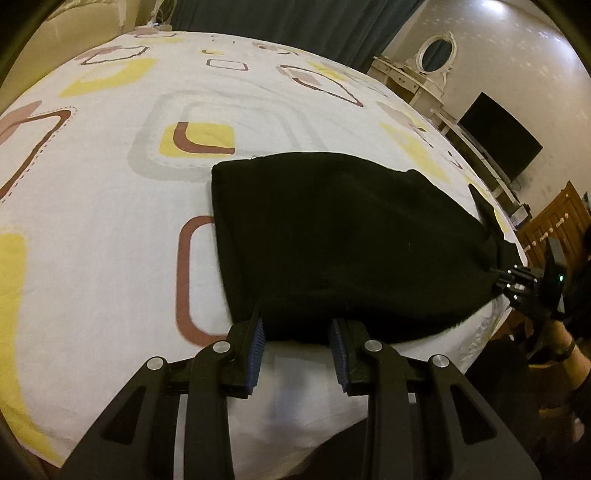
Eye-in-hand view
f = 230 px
quick check: the surface at [124, 269] or the surface at [274, 174] closer to cam?
=> The surface at [124, 269]
How far does the surface at [258, 415] lie from the point of view of this shot (mm)?
=> 101 mm
ok so the surface at [301, 86] and the surface at [435, 353], which one is further away from the camera in this shot
=> The surface at [301, 86]
camera to the surface at [215, 205] longer than camera to the surface at [314, 315]? Answer yes or no.
=> Yes
